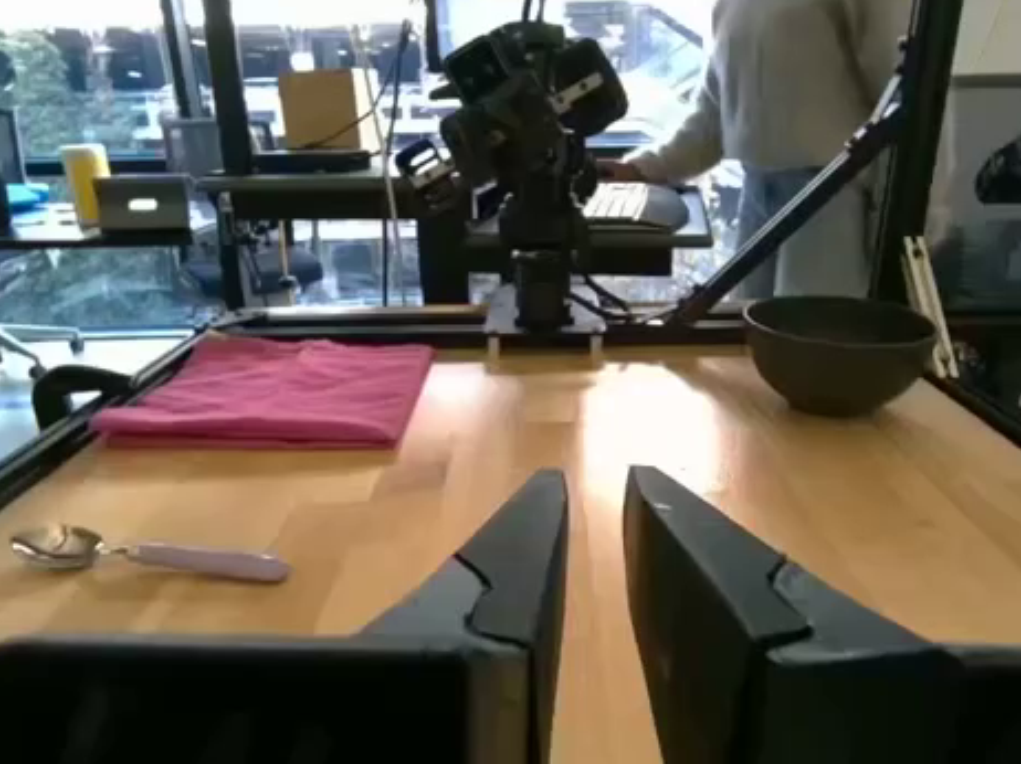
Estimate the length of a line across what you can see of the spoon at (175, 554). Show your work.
Real size ≈ 16.0 cm
Edge pixels: (11, 544), (280, 561)
Apparent size = √((280 − 11)² + (561 − 544)²) = 270 px
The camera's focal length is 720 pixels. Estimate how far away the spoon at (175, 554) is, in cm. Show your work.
Depth = focal length × real size ÷ apparent size = 720 × 16.0 ÷ 270 = 42.7 cm
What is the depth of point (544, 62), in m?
0.612
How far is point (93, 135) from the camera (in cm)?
314.3
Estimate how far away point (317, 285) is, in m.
3.128
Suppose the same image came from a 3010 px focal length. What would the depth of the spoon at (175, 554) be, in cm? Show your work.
Depth = focal length × real size ÷ apparent size = 3010 × 16.0 ÷ 270 = 178.4 cm
